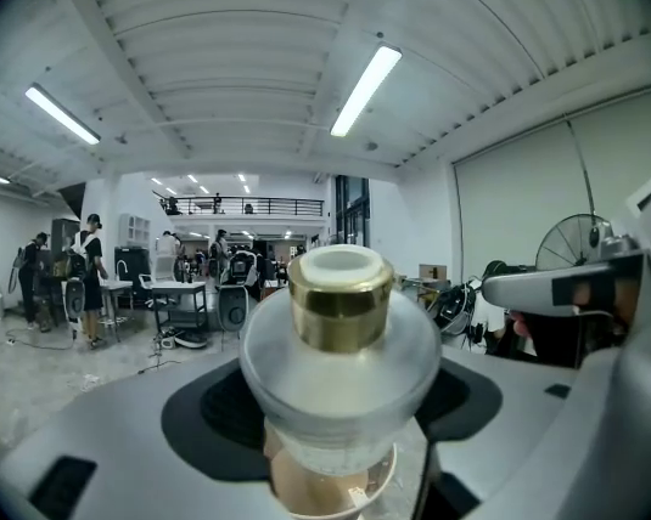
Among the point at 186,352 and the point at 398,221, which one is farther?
the point at 398,221

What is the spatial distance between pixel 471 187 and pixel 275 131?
284.8cm

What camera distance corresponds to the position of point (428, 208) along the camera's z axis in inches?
105.78

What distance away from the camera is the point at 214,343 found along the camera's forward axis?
2.117 meters

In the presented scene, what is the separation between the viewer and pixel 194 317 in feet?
7.517

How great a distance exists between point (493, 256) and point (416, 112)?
2078 millimetres

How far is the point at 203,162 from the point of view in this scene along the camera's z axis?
2.396 metres

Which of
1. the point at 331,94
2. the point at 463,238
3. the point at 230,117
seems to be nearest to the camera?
the point at 331,94

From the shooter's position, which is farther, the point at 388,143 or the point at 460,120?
the point at 388,143

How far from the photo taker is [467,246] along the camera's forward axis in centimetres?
225.5

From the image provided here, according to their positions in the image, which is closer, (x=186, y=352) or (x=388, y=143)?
(x=186, y=352)

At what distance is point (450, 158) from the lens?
2.146m

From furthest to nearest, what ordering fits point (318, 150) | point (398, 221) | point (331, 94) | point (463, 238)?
1. point (398, 221)
2. point (318, 150)
3. point (463, 238)
4. point (331, 94)

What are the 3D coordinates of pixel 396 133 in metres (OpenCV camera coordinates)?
(0.983, -1.787, 2.156)

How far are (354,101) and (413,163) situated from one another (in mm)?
2011

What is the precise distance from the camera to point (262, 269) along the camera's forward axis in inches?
76.96

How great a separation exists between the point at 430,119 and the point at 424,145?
2.132ft

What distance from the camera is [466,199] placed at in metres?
2.176

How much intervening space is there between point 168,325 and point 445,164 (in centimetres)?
470.3

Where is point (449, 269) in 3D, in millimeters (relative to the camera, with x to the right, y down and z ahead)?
(1828, 144, 2394)

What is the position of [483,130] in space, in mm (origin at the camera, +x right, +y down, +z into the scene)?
(1918, -1574, 1499)

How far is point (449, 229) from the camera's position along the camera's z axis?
2341 millimetres

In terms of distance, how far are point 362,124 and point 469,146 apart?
4.766 feet
